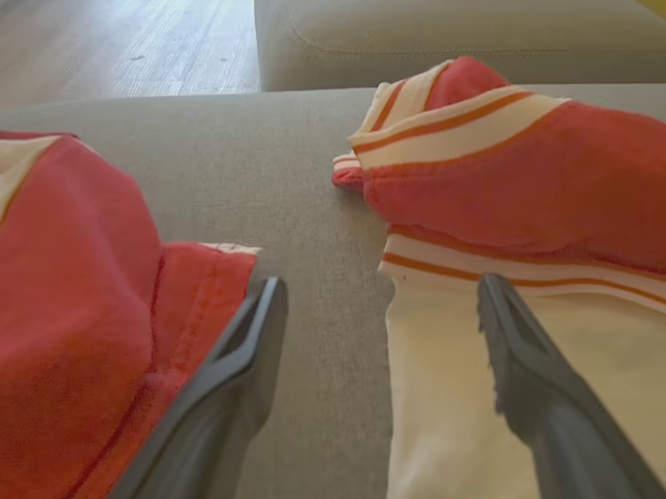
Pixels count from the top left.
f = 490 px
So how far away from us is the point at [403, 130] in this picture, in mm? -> About 178 millimeters
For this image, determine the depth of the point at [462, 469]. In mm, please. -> About 152 millimeters
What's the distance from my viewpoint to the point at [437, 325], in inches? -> About 7.4 inches
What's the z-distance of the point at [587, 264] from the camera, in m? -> About 0.186 meters
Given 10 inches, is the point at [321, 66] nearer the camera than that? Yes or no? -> No
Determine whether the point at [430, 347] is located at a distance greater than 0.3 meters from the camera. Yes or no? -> No
